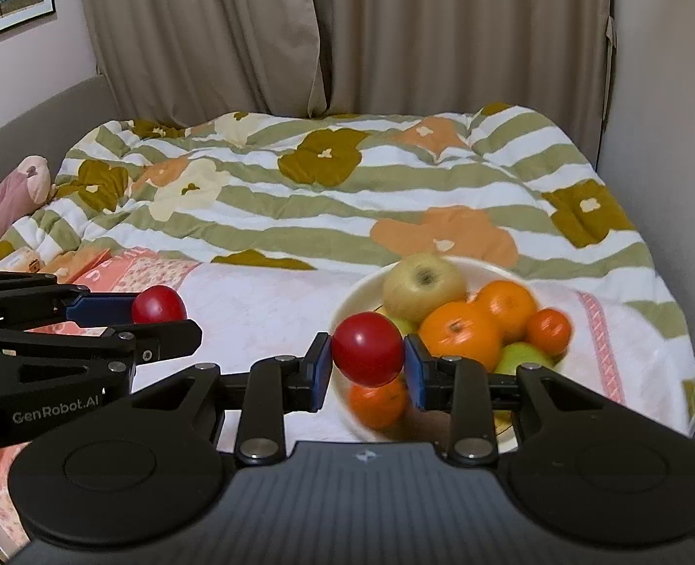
Query: I want to know how far the cream bowl at x=355, y=297 is from the camera. Give it in cm. Roughly is fine. Just the number.
Result: 33
Query: I want to know how far the striped flowered quilt at x=335, y=189 is from the camera. Give it in cm. Roughly is fine. Just the number.
Result: 87
Query: I want to know how far the yellow apple at x=423, y=285 is from the camera. Give it in cm. Roughly is fine. Just the number.
Result: 28
Query: I want to know how far the pink-white floral sheet at x=272, y=312 is from the camera. Give it in cm. Roughly is fine. Just the number.
Result: 36
